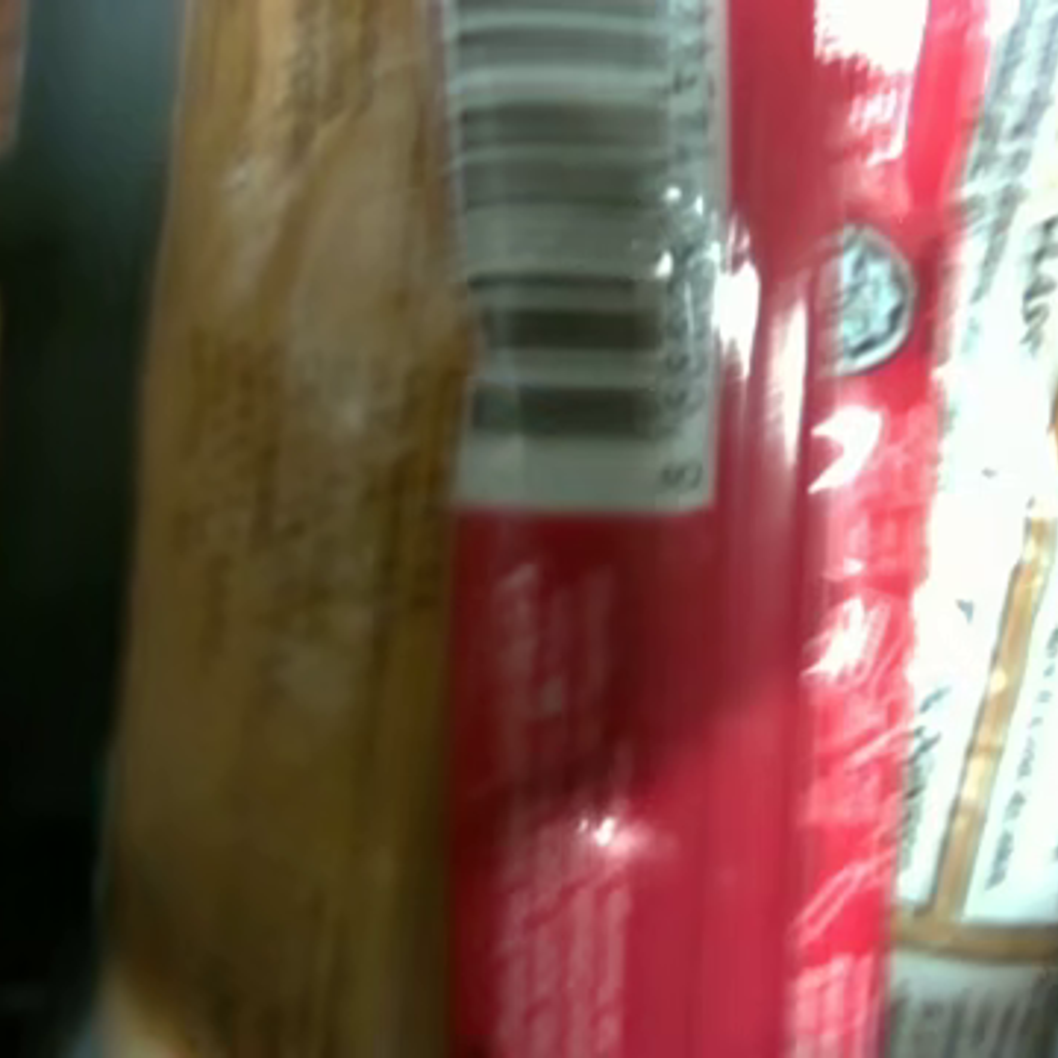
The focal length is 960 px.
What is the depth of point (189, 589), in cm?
6.5
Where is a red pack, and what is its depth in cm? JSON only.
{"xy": [709, 142], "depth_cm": 4.9}
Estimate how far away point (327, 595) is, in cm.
5.9
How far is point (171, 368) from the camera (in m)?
0.065
